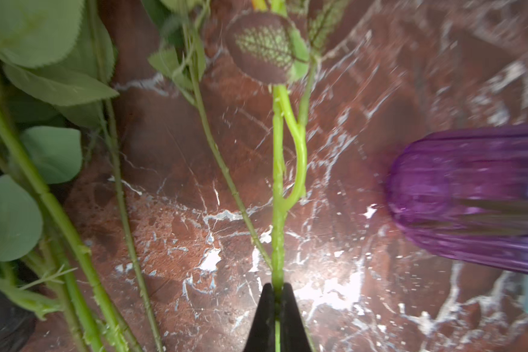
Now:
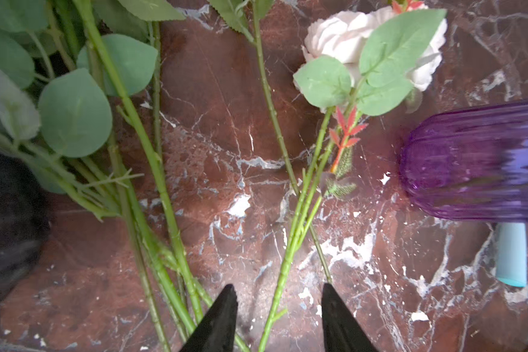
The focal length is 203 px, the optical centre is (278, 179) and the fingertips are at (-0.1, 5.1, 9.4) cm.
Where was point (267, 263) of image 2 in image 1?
[244, 313]
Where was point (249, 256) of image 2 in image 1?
[224, 308]
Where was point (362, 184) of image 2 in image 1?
[343, 221]
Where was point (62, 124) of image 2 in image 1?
out of view
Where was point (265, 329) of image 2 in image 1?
out of view
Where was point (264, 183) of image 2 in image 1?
[234, 235]
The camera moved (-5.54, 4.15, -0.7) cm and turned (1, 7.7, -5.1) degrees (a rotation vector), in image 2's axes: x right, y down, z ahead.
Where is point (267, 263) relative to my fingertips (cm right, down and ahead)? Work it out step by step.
In image 1: (244, 313)
Lens distortion: small
With the camera's turn undone = (244, 313) rotated by (-1, -7.7, 5.1) degrees = (202, 318)
Parallax in x = 202 - 267 = -65 px
Pixels from centre = 202 - 278 = -76 px
Depth = (focal length × move right - pixels from centre × move ahead) / parallax = (203 × (-5.54) - (-76) × (-0.7)) / (-65) = (-1124.62 - 53.2) / (-65) = -1177.82 / (-65) = 18.1 cm
Right of the camera ≈ -1.0 cm
Down from the camera ≈ 6.9 cm
From the fingertips = (right, down, depth) - fingertips = (-1.0, 6.9, 18.1) - (-0.1, 5.1, 9.4) = (-0.9, 1.8, 8.7) cm
Would the fingertips close on that exact spot? no
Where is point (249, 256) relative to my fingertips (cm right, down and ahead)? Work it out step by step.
In image 1: (224, 308)
Lens distortion: small
With the camera's turn undone = (224, 308) rotated by (-1, -7.7, 5.1) degrees = (180, 313)
Parallax in x = 180 - 249 = -69 px
Pixels from centre = 180 - 278 = -98 px
Depth = (focal length × move right - pixels from centre × move ahead) / parallax = (203 × (-5.54) - (-98) × (-0.7)) / (-69) = (-1124.62 - 68.6) / (-69) = -1193.22 / (-69) = 17.3 cm
Right of the camera ≈ -2.5 cm
Down from the camera ≈ 6.1 cm
From the fingertips = (right, down, depth) - fingertips = (-2.5, 6.1, 17.3) - (-0.1, 5.1, 9.4) = (-2.4, 1.0, 7.9) cm
Would the fingertips close on that exact spot? no
